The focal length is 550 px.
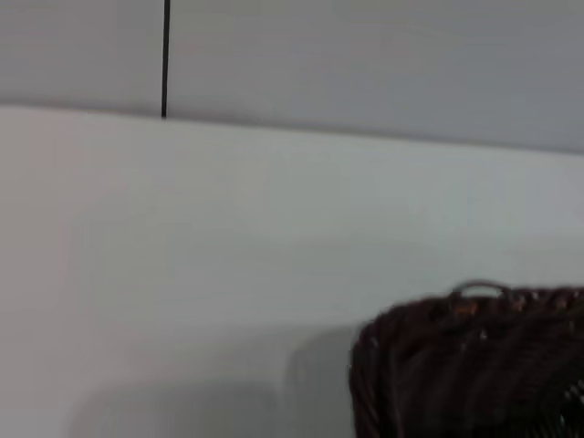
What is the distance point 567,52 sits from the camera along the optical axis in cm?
53.5

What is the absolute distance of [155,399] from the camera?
1.181 ft

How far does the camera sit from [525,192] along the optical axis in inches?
22.16

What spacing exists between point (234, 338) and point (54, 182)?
0.201 metres

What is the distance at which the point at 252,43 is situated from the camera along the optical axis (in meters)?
0.486

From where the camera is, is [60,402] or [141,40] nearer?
[60,402]

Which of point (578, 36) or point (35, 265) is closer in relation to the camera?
point (35, 265)

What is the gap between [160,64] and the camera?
0.501 metres

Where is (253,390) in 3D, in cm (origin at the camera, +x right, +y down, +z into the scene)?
(-2.2, 11.4, 37.8)

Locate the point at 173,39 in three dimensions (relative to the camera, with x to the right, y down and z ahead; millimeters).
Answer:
(-95, -155, 476)

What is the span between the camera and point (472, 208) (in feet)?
1.740

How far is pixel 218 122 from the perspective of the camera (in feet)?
1.785

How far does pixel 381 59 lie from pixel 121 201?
0.870 feet

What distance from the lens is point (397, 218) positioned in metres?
0.501

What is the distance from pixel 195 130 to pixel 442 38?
0.788 feet

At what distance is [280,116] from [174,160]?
11.9 centimetres

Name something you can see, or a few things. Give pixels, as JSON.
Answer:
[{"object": "brown basket", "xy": [470, 364]}]
